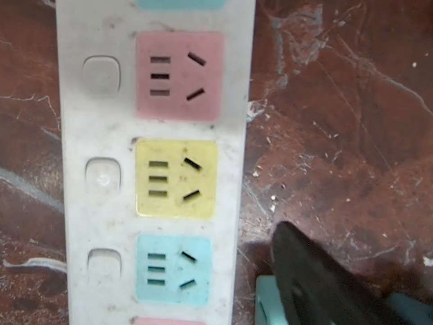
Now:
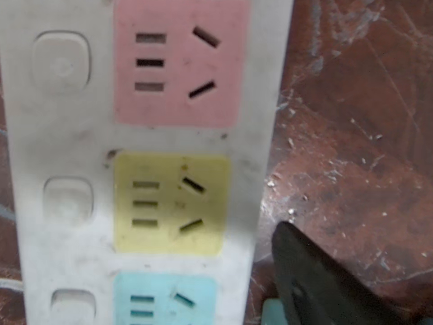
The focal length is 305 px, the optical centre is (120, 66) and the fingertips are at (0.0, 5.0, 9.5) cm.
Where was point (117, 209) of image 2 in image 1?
[137, 182]
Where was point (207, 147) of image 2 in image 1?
[200, 134]
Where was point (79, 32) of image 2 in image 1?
[113, 56]
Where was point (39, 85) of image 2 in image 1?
[86, 91]
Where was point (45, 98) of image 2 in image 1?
[90, 101]
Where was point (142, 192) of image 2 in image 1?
[155, 169]
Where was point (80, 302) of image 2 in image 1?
[109, 258]
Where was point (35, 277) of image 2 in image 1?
[77, 238]
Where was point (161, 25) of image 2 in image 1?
[167, 51]
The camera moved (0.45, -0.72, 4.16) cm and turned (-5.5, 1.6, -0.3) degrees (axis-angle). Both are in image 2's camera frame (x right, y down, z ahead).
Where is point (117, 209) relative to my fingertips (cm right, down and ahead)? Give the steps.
Match in image 1: (137, 182)
Lens distortion: small
With the camera's turn undone = (137, 182) rotated by (5.5, -1.6, 0.3) degrees = (128, 150)
Parallax in y = 150 - 209 = -59 px
Pixels from centre = 150 - 66 = 84 px
Depth = (focal length * move down - pixels from centre * move ahead) / parallax = (305 * (-0.72) - 84 * 4.16) / (-59) = (-219.6 - 349.44) / (-59) = -569.04 / (-59) = 9.6 cm
Right of the camera ~ -0.1 cm
Down from the camera ~ 4.2 cm
Offset = (right, down, depth) - fingertips = (-0.1, 4.2, 9.6) - (0.0, 5.0, 9.5) = (-0.1, -0.8, 0.1) cm
Would closing now pinch that exact spot? yes
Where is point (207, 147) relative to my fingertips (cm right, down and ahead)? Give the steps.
Match in image 1: (200, 134)
Lens distortion: small
With the camera's turn undone = (200, 134) rotated by (5.5, -1.6, 0.3) degrees = (189, 104)
Parallax in y = 104 - 147 = -43 px
Pixels from centre = 104 - 66 = 38 px
Depth = (focal length * move down - pixels from centre * move ahead) / parallax = (305 * (-0.72) - 38 * 4.16) / (-43) = (-219.6 - 158.08) / (-43) = -377.68 / (-43) = 8.8 cm
Right of the camera = (x - centre x) * depth / focal length = (207 - 120) * 8.8 / 305 = 2.5 cm
Down from the camera = (y - centre y) * depth / focal length = (147 - 66) * 8.8 / 305 = 2.3 cm
Offset = (right, down, depth) - fingertips = (2.5, 2.3, 8.8) - (0.0, 5.0, 9.5) = (2.5, -2.7, -0.7) cm
Would closing now pinch that exact spot? no
